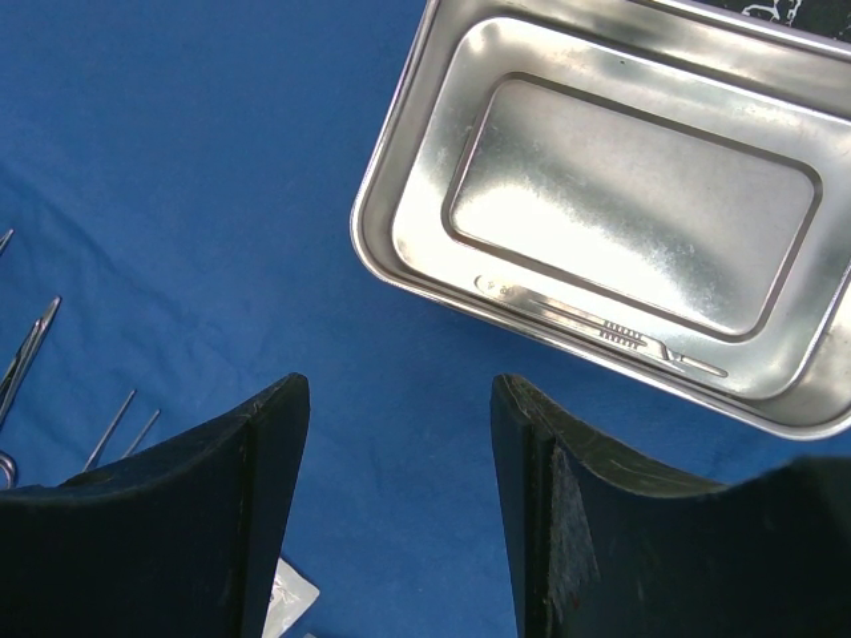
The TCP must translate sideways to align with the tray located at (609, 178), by 4.1 inches right.
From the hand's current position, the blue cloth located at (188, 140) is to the left.
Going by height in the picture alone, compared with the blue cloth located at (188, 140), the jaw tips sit lower.
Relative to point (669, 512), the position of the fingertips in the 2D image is higher.
